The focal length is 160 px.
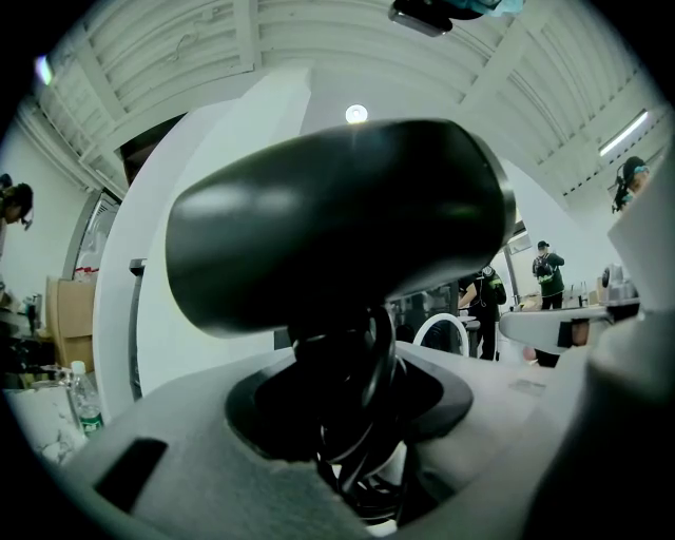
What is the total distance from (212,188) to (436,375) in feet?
0.416

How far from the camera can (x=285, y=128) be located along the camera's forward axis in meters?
0.399

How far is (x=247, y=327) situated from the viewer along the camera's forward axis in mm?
76

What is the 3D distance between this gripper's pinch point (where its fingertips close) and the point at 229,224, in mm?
104

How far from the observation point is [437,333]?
29.16 inches

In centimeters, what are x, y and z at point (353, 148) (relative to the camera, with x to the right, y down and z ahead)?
(0.4, -4.1, 4.7)

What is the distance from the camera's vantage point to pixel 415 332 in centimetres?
80.5

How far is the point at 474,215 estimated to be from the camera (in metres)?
0.057

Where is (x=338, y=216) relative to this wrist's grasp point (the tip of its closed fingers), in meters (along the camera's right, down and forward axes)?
(-0.009, -0.071, -0.057)

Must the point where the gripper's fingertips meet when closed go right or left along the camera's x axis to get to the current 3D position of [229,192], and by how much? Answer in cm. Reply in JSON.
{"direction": "left", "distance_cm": 4.9}

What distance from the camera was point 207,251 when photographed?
53 millimetres

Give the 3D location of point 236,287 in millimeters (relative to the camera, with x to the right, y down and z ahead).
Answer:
(-44, 8, 61)

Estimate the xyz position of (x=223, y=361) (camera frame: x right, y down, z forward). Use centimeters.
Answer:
(-16.2, 12.8, 17.2)

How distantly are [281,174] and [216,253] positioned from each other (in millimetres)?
39

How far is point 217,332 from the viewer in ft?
0.247

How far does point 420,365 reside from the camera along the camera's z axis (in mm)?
73

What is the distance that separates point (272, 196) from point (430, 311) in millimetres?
882

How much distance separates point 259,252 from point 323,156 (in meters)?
0.041

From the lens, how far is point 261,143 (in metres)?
0.286
